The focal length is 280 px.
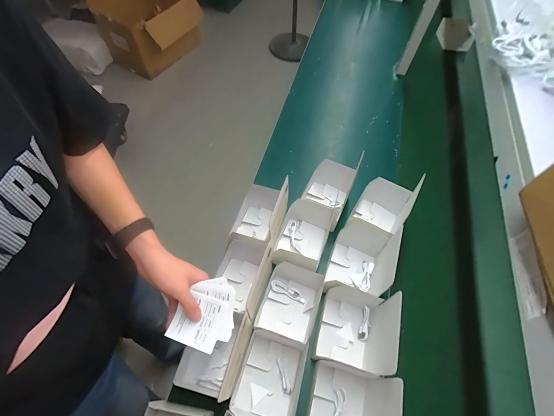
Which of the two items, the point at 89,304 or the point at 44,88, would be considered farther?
the point at 89,304

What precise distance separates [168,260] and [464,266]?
2.837 ft

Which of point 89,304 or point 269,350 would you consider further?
point 269,350

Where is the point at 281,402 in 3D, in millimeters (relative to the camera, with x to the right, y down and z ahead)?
(9, 407, 593)

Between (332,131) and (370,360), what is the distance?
76.2 cm

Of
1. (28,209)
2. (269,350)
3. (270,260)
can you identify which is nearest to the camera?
(28,209)

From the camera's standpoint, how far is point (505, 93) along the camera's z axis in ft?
1.641

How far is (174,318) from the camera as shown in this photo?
462mm

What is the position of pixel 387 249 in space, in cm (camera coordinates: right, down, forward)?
(26.7, 10.0, 68.5)

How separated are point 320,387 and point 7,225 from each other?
1.970 feet

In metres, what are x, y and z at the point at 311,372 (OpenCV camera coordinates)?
(0.077, 0.363, 0.623)

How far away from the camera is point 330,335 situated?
2.135ft

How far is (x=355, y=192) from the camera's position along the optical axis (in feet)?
3.379

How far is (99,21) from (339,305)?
2.730 meters

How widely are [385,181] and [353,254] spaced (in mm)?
212

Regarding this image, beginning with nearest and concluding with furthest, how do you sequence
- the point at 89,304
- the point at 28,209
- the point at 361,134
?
the point at 28,209 < the point at 89,304 < the point at 361,134

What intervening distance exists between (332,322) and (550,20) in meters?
0.689

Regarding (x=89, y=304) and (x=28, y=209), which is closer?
(x=28, y=209)

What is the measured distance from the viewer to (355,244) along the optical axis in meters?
0.746

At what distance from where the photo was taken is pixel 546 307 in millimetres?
278

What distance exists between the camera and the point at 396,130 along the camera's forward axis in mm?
992

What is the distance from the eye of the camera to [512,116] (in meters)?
0.545

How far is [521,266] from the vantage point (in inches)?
12.98
